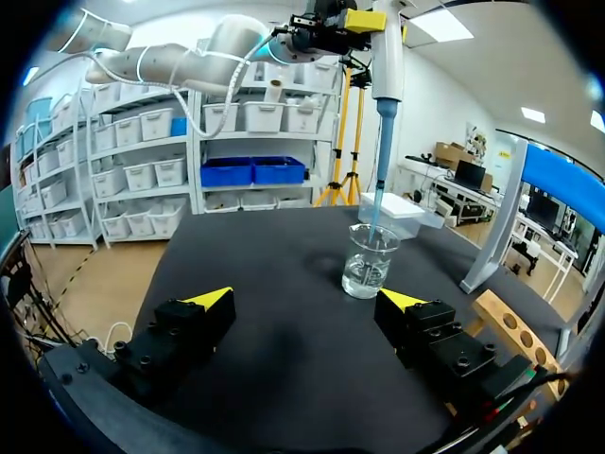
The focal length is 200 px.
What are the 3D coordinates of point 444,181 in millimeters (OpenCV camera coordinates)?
(1346, -389, 1578)

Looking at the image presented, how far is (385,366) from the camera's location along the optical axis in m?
0.150

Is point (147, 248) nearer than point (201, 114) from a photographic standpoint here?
No

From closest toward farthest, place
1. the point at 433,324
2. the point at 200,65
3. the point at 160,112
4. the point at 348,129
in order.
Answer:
the point at 433,324, the point at 200,65, the point at 160,112, the point at 348,129

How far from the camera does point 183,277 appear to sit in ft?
0.802

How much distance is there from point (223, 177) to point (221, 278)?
4.433 ft

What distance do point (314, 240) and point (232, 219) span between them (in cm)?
19.7

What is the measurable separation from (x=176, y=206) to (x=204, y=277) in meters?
1.740

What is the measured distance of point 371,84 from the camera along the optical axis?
4.779ft

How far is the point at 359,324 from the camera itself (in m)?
0.204

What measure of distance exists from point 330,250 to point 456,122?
3.960 metres

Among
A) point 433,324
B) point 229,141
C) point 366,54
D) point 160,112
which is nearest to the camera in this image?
point 433,324

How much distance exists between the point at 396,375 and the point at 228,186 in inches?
62.13

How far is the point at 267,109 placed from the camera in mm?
1277

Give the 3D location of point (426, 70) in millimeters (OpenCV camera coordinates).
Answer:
(1891, -2367, 2020)

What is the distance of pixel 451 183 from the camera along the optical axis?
1.498 meters

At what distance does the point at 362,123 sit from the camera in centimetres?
212.8

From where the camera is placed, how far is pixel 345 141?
2.145 metres

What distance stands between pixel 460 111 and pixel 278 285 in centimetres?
431.3

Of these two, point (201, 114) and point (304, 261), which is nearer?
point (304, 261)

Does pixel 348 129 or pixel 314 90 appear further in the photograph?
pixel 348 129

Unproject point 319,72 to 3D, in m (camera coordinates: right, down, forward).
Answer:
(0.111, -1.230, 1.315)

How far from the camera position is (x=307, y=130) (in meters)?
1.535
